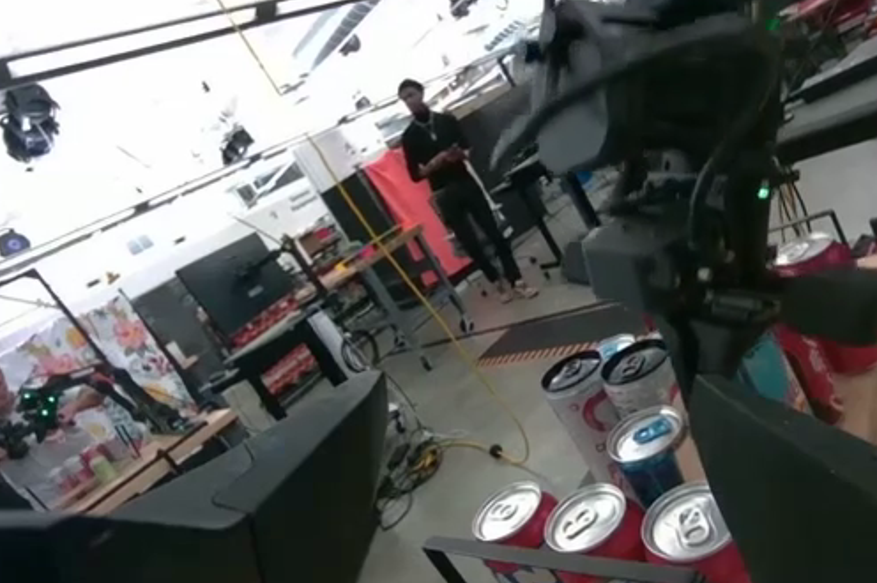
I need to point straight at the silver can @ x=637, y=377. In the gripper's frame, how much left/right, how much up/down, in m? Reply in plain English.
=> The gripper should go 0.092 metres to the right and 0.132 metres down.
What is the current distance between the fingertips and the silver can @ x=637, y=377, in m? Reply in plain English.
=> About 0.303 metres from the silver can @ x=637, y=377.
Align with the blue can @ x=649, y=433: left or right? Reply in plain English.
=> Confirmed: right.
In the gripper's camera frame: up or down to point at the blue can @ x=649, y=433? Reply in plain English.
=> Direction: down.
